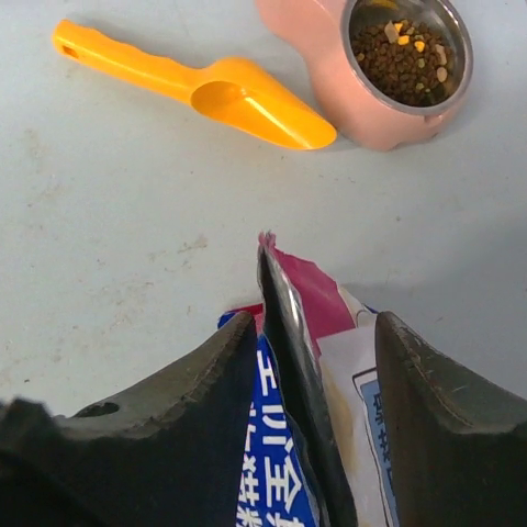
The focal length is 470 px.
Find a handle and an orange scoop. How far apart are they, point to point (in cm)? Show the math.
Handle: at (158, 74), depth ≈ 36.4 cm
Orange scoop: at (232, 92), depth ≈ 37.5 cm
Offset across the image ≈ 5.6 cm
Depth offset = 37.5 − 36.4 = 1.1 cm
Distance = √(offset across the image² + depth offset²) = √(5.6² + 1.1²) = 5.7 cm
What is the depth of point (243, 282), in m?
0.400
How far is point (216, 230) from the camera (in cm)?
39.8
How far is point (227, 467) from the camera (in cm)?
10.3
